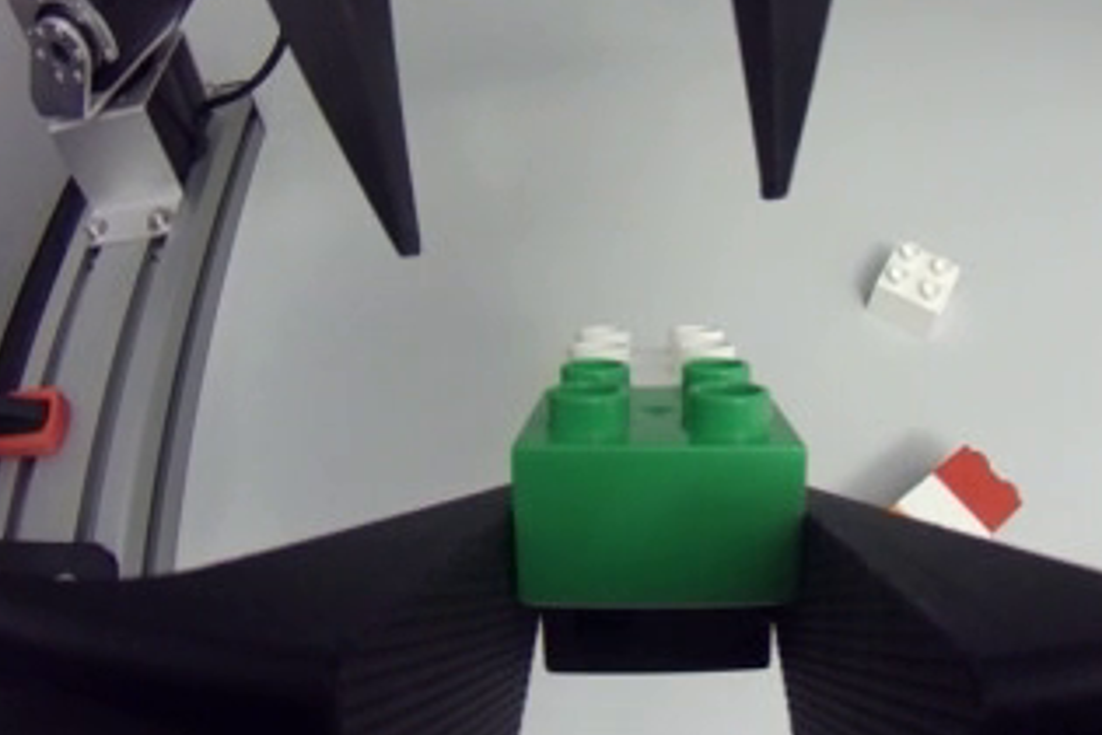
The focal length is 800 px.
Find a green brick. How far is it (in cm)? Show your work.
Position in the image: (655, 470)
Opposite edges: (512, 484), (802, 484)
Size in pixels = 802 - 512 = 290 px
Physical size ~ 3.1 cm
Depth = focal length * physical size / size in pixels = 800 * 3.1 / 290 = 8.6 cm
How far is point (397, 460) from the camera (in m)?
0.294
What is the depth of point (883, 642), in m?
0.056
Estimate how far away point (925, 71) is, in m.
0.474
